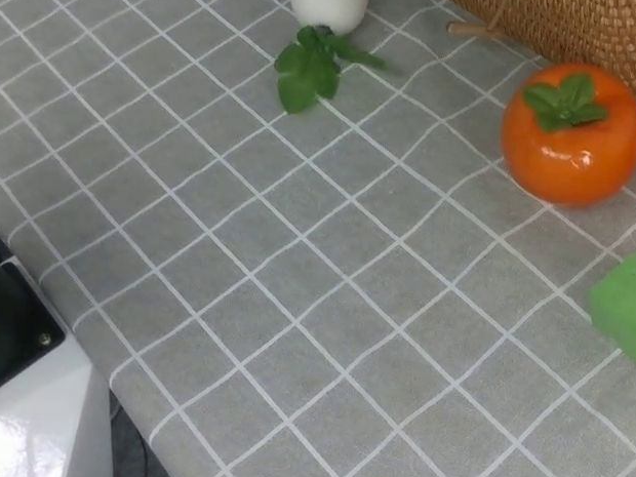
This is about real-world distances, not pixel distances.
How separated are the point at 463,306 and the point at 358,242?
83 mm

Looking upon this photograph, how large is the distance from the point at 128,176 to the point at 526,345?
30.8cm

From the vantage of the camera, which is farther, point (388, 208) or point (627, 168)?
point (388, 208)

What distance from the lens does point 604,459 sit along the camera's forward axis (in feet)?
1.453

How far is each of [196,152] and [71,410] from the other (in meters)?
0.192

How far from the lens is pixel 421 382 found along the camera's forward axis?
0.498 m

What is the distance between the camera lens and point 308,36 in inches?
25.91

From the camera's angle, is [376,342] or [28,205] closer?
[376,342]

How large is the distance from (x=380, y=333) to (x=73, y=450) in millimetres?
190

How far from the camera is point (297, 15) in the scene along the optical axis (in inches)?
26.88

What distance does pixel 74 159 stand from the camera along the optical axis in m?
0.685

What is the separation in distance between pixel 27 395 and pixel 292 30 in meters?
0.320

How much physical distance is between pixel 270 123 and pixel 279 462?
0.254m

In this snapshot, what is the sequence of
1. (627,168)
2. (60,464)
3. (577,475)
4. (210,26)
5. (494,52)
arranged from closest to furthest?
(577,475), (627,168), (60,464), (494,52), (210,26)

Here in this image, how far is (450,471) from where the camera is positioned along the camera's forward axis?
46.2 centimetres

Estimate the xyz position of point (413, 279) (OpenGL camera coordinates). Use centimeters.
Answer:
(5.5, -2.4, -54.0)

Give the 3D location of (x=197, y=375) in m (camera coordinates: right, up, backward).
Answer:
(-0.067, -0.078, -0.543)

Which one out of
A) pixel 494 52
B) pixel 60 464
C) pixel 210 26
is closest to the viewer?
pixel 60 464

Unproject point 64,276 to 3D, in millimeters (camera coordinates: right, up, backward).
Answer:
(-157, -24, -618)

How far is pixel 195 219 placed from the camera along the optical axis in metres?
0.618

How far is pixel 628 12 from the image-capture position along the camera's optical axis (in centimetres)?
51.9

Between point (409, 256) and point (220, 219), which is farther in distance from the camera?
point (220, 219)

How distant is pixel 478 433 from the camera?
47.0cm
